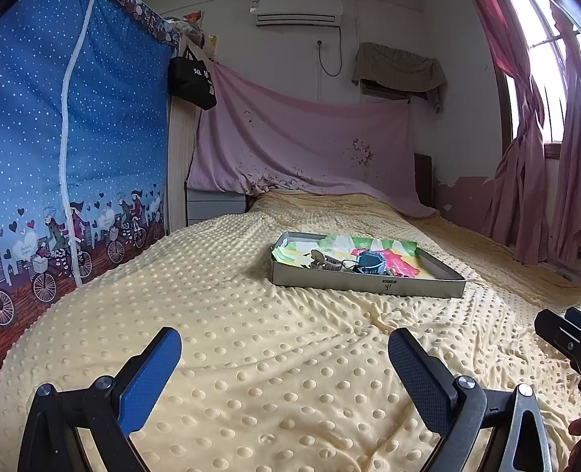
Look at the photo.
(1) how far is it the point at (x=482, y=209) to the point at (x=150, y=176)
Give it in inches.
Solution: I'd say 74.2 inches.
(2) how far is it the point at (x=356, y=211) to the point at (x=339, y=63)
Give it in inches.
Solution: I'd say 56.6 inches.
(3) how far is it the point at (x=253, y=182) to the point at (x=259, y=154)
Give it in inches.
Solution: I'd say 11.1 inches.
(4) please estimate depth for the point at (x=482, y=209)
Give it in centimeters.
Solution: Roughly 122.2 centimeters from the viewpoint.
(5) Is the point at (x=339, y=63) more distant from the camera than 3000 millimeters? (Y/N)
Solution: N
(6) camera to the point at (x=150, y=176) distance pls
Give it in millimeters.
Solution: Close to 1048 millimeters.
